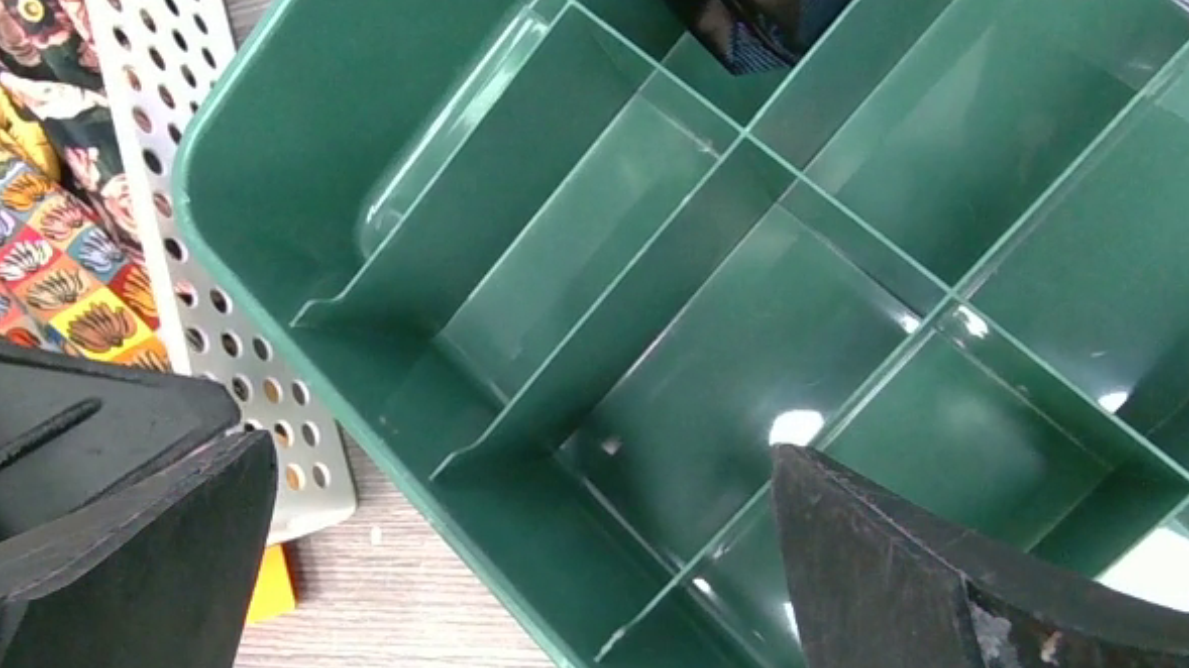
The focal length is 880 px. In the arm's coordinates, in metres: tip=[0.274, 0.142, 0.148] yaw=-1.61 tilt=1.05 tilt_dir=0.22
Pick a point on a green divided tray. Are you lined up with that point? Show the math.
Green divided tray: at (978, 255)
Where the gripper would land if lowered straight down: (695, 464)
Gap right in the image ≈ 0.083 m
Gap up in the image ≈ 0.059 m
Image right, in the arm's axes = (cos(yaw), sin(yaw)) = (cos(-1.61), sin(-1.61)) = (-0.039, -0.999)
Image up, in the arm's axes = (-sin(yaw), cos(yaw)) = (0.999, -0.039)
Move = gap right × image right + gap up × image up = 0.083 × (-0.039, -0.999) + 0.059 × (0.999, -0.039) = (0.056, -0.085) m
Target = tip + move = (0.274, 0.142) + (0.056, -0.085) = (0.330, 0.057) m
Length of the move = √(0.056² + (-0.085)²) = 0.102 m
Lined up (within 0.02 m)? 0.102 ≥ 0.02, so no
